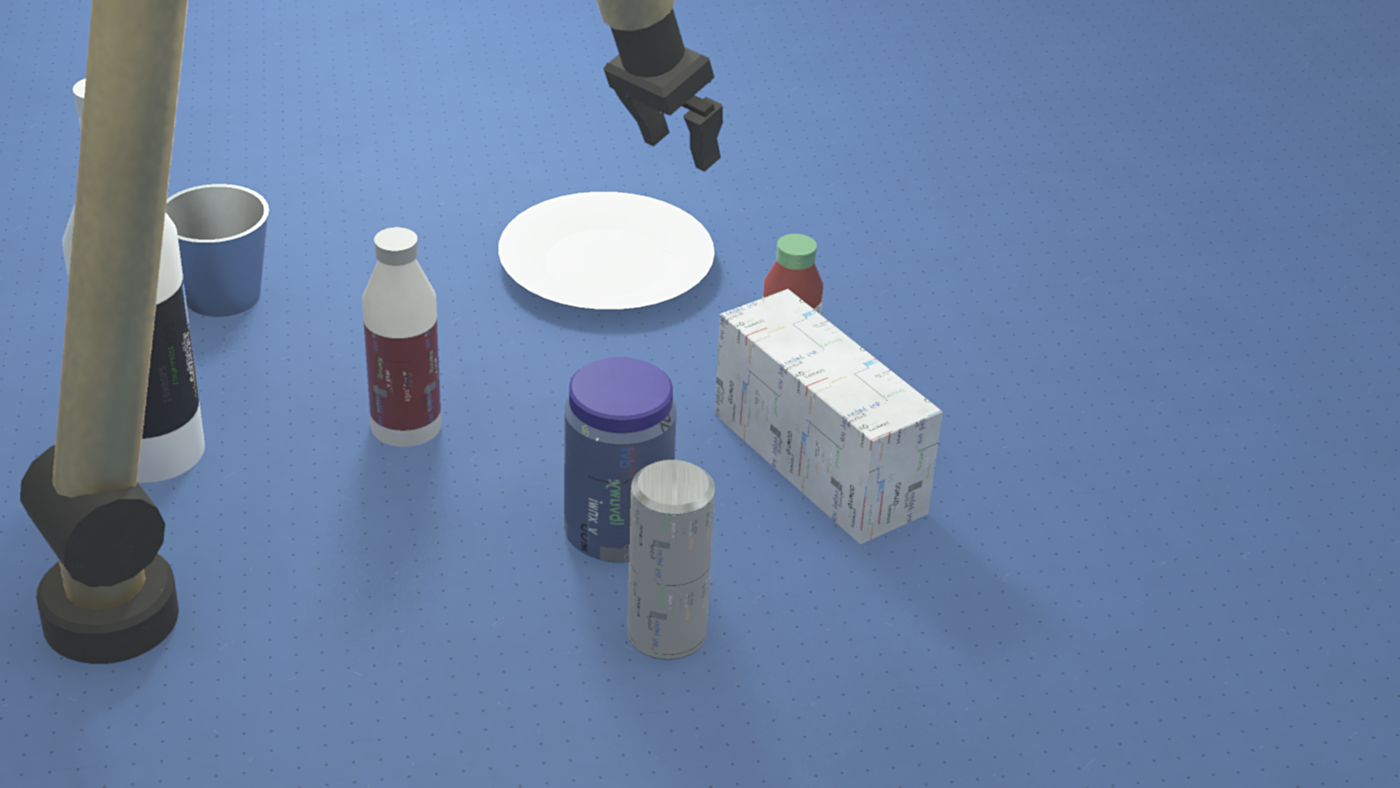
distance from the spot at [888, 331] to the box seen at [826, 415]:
0.8 feet
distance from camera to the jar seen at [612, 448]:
4.5 feet
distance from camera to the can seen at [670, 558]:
4.2 feet
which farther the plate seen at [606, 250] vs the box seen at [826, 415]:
The plate
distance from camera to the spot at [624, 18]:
4.4 feet
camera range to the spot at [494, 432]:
5.1 feet
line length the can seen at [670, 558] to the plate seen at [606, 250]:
1.7 feet
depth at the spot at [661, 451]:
4.5 feet
